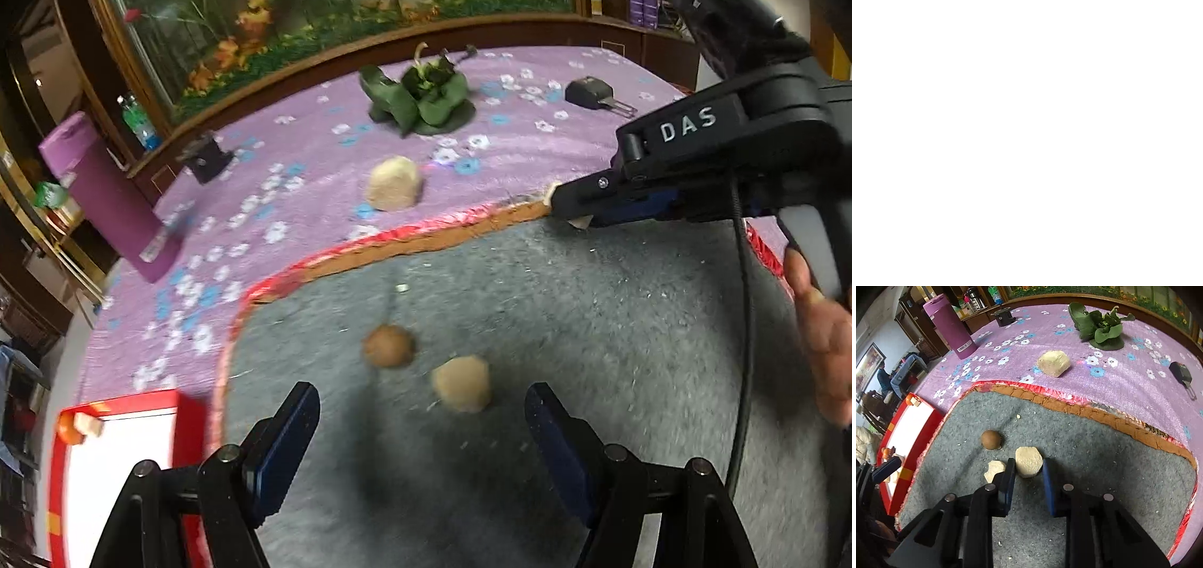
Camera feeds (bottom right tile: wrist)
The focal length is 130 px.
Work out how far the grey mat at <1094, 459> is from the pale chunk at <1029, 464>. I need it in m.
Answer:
0.062 m
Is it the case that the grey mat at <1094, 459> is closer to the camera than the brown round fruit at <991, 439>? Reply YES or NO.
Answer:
YES
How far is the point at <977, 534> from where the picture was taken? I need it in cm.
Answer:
4.3 cm
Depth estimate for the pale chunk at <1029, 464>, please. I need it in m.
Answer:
0.117 m
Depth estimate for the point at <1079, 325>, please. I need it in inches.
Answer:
6.8 in
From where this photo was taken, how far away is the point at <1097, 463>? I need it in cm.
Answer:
11.0 cm
